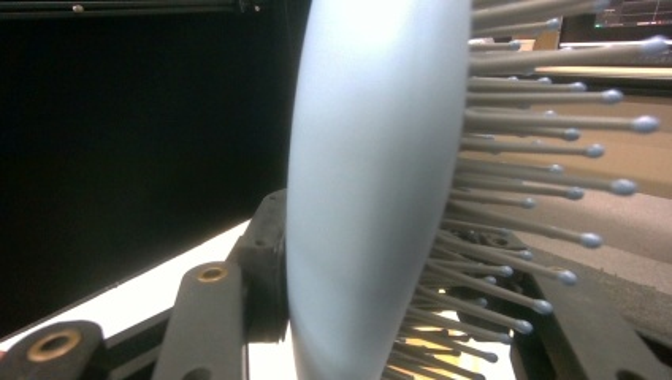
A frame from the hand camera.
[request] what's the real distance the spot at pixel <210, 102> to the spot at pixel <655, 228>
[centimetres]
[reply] 181.4 centimeters.
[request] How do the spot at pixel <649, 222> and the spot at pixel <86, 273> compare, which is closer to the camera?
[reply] The spot at pixel <86, 273>.
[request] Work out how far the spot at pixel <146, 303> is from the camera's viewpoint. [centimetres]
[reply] 43.9 centimeters.
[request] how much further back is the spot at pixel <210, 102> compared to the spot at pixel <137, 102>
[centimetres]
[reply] 16.7 centimeters.
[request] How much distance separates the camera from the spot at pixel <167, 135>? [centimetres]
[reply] 118.8 centimeters.
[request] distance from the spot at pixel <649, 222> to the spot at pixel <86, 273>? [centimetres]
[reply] 210.9 centimeters.
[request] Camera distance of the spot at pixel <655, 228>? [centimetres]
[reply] 137.4 centimeters.
